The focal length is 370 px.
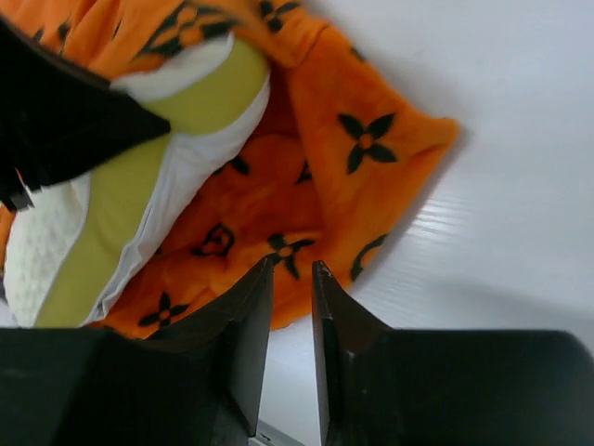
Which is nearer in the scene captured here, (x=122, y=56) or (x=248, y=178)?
(x=122, y=56)

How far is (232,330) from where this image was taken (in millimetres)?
86

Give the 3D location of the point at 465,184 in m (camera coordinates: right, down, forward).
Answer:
(0.115, -0.026, 0.261)

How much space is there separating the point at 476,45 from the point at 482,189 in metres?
0.105

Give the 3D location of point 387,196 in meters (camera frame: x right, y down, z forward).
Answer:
(0.057, -0.017, 0.255)

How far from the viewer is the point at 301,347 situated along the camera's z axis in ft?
1.055

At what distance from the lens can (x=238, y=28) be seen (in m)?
0.218

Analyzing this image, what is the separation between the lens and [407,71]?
0.941 ft

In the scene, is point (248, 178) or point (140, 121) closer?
point (140, 121)

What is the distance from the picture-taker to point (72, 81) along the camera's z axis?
184mm

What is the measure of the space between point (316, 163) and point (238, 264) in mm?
121

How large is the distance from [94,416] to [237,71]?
21.7 cm

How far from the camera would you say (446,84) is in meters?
0.271

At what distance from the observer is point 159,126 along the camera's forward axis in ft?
0.742

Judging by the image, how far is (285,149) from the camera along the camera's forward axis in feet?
1.059

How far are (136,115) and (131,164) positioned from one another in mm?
34

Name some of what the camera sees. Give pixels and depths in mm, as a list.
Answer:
- pillowcase [371, 177]: 256 mm
- pillow [56, 242]: 262 mm
